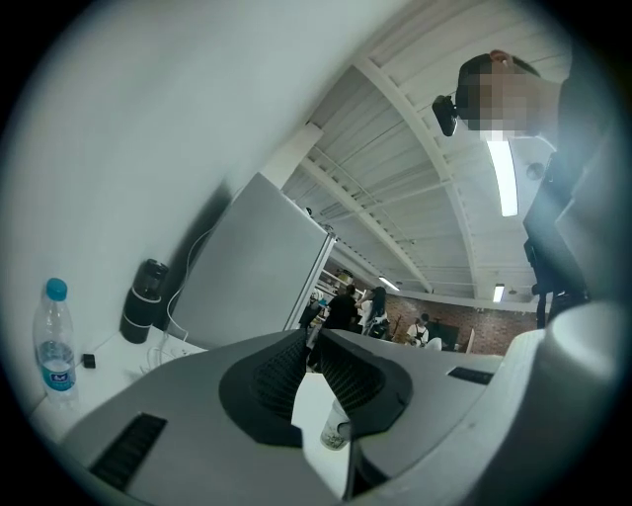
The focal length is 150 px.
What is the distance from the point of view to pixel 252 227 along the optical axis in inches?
22.60

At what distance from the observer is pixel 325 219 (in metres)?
3.58

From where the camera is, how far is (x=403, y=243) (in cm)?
299.6

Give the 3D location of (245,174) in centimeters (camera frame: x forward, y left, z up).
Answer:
(80.2, 43.0, 47.6)

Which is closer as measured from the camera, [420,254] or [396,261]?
[420,254]

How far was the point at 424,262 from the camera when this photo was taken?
3.24 meters

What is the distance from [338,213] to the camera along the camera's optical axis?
3.12 m

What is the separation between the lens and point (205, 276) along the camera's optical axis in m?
0.47

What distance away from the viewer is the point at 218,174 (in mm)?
479

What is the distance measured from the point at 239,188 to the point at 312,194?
2188 millimetres

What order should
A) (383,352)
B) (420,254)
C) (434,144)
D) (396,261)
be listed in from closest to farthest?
(383,352), (434,144), (420,254), (396,261)

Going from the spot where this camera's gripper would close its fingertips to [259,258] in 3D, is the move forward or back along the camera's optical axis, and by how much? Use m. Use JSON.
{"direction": "forward", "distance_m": 0.491}

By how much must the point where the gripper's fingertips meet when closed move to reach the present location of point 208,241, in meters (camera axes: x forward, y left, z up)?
(0.361, 0.394, 0.093)

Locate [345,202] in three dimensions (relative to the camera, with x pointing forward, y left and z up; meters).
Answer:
(2.414, -0.485, 0.847)

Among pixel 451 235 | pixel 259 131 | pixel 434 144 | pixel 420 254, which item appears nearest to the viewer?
pixel 259 131

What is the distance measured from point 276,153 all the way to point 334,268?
377.7 cm

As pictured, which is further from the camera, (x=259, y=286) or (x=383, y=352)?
(x=259, y=286)

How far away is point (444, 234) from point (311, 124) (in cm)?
268.6

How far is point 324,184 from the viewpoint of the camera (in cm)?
223.9

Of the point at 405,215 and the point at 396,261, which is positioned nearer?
the point at 405,215

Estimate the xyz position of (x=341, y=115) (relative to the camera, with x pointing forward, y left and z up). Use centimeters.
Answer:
(129.2, -27.4, 151.2)

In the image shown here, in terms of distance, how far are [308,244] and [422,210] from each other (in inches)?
85.46

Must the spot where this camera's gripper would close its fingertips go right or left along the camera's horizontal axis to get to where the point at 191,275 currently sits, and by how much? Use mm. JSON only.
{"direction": "left", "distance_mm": 449}

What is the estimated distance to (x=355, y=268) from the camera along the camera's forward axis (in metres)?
4.64

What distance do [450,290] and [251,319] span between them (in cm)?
546.8

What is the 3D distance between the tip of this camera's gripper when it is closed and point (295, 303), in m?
0.66

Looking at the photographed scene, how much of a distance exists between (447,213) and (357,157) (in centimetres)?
155.1
